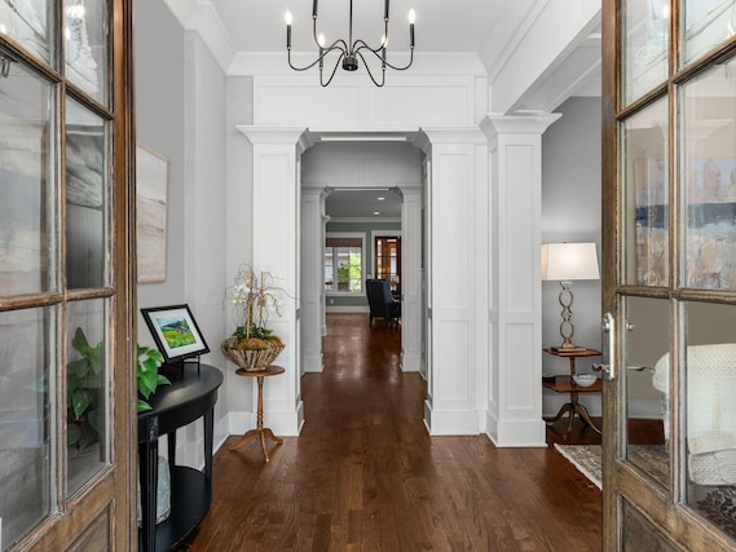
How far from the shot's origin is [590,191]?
4303mm

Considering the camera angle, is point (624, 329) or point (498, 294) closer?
point (624, 329)

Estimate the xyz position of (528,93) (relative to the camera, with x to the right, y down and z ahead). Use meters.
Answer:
(0.98, -1.11, 3.18)

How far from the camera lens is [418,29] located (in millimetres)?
3536

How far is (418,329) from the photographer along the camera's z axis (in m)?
6.67

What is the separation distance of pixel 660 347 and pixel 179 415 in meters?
1.67

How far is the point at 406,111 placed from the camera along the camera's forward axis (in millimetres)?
4028

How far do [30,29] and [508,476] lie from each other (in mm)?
3137

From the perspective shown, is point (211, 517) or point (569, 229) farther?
point (569, 229)

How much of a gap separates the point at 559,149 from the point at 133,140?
12.2ft

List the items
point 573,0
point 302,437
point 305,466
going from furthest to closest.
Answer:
point 302,437
point 305,466
point 573,0

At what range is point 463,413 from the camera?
401 centimetres

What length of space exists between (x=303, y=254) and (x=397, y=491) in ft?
13.0

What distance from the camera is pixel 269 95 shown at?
13.1ft

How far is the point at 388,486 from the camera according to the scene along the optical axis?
300 cm

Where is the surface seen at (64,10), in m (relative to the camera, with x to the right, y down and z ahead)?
(-0.65, -0.57, 1.12)

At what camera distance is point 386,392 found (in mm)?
5406

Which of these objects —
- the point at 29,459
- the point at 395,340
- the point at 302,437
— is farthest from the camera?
the point at 395,340

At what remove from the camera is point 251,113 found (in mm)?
3997

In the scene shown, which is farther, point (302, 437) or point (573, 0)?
point (302, 437)

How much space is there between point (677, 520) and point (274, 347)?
109 inches

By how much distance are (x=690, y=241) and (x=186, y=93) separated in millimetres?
2852

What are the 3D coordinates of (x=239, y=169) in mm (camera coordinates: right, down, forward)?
(-979, -811, 3993)
